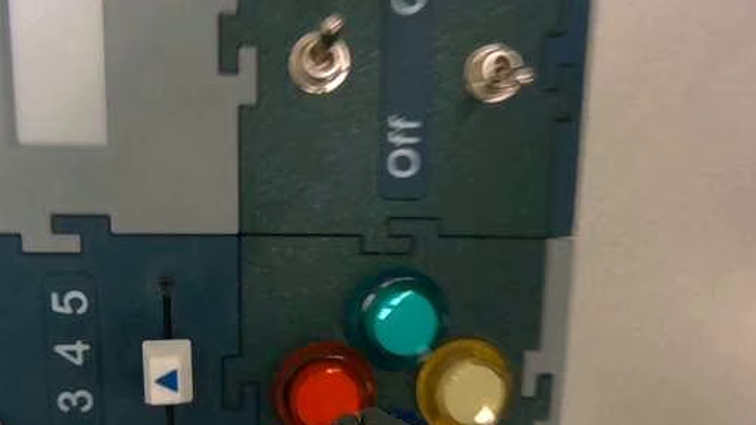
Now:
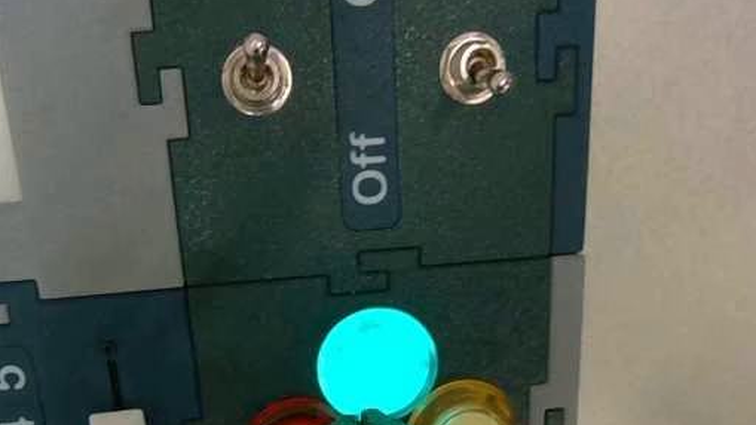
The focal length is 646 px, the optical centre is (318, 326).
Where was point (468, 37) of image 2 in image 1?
[491, 47]
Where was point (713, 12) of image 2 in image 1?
[673, 72]
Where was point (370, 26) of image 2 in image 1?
[412, 30]
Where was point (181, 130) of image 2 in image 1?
[252, 98]
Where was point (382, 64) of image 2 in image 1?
[420, 62]
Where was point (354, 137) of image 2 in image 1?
[392, 120]
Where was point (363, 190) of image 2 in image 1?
[396, 166]
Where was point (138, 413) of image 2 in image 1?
[186, 343]
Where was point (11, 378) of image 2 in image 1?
[74, 302]
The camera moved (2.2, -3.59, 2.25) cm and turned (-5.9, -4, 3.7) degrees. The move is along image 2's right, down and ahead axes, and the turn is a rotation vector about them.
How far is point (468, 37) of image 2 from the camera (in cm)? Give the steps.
In image 1: (491, 47)
Lens distortion: small
Without the rotation = (491, 47) rotated by (5.9, 4, -3.7) degrees = (529, -56)
Shift in y = -56 − 37 = -93 px
Pixels from centre = -56 − 326 = -382 px
Depth = (focal length × move down − pixels from centre × move ahead) ÷ shift = (646 × (-3.59) − (-382) × 2.25) ÷ (-93) = (-2319.14 − (-859.5)) ÷ (-93) = -1459.64 ÷ (-93) = 15.7 cm
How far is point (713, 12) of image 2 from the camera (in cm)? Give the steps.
In image 1: (673, 72)
Lens distortion: small
Without the rotation = (673, 72) rotated by (5.9, 4, -3.7) degrees = (733, -48)
Shift in y = -48 − 12 = -60 px
Pixels from centre = -48 − 326 = -374 px
Depth = (focal length × move down − pixels from centre × move ahead) ÷ shift = (646 × (-3.59) − (-374) × 2.25) ÷ (-60) = (-2319.14 − (-841.5)) ÷ (-60) = -1477.64 ÷ (-60) = 24.6 cm
